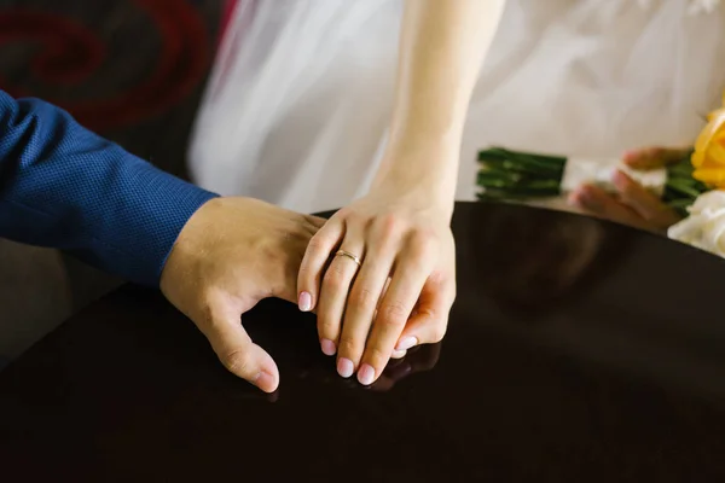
Input: how far away is the bouquet at pixel (x=574, y=174) from the camera in this shot
Output: Looks like 105.1 cm.
Input: So how long's the light ribbon on bouquet at pixel (x=607, y=174)?
Output: Maybe 8.9 cm.
Input: how far away is the light ribbon on bouquet at pixel (x=607, y=174) from the camera in this shot
Output: It's 104.2 cm away.
